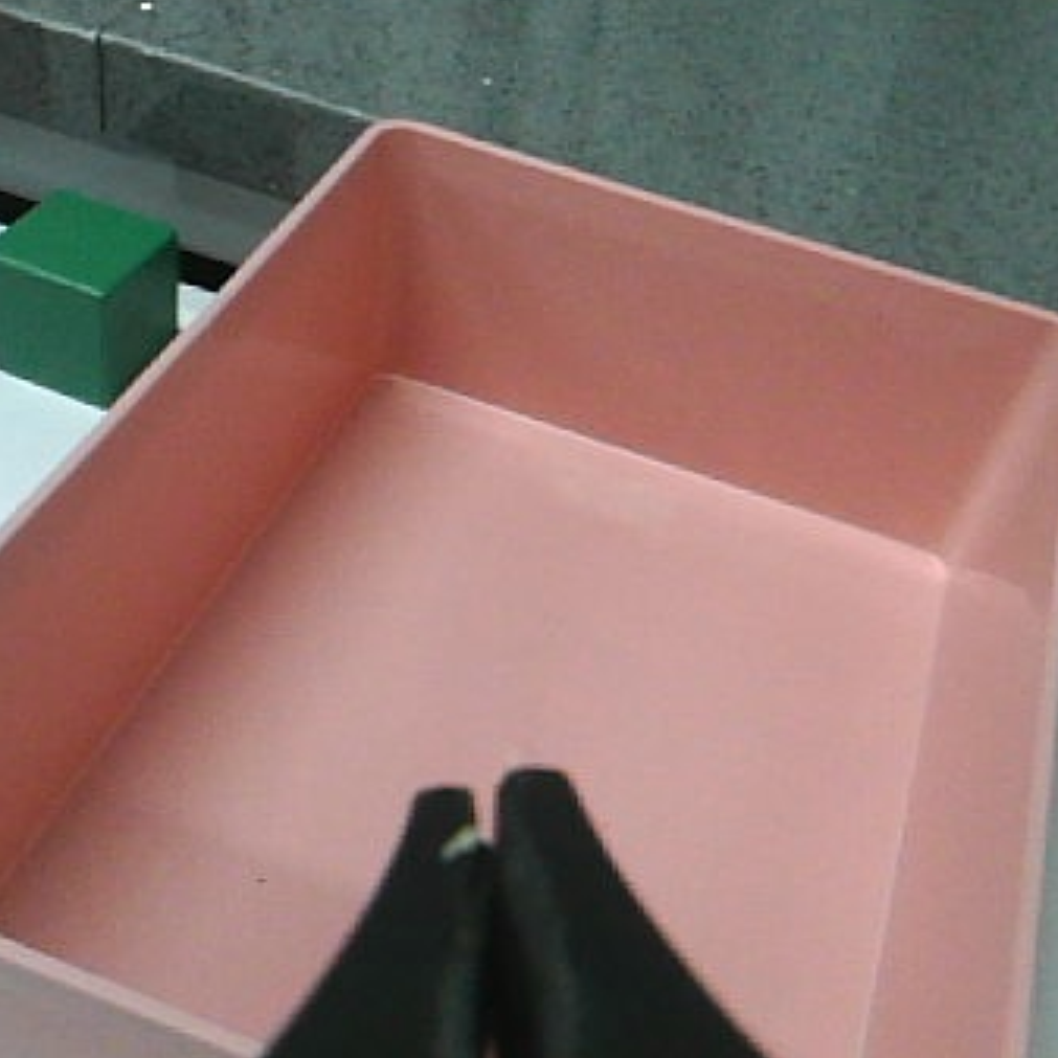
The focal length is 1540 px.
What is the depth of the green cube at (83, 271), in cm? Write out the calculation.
Real size ≈ 6.5 cm
Opposite edges: (45, 384), (106, 205)
Size in pixels = √((106 - 45)² + (384 - 205)²) = 189 px
Depth = focal length × real size / size in pixels = 1540 × 6.5 / 189 = 53.0 cm
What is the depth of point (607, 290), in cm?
51.4
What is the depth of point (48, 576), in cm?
36.9
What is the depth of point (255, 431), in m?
0.466
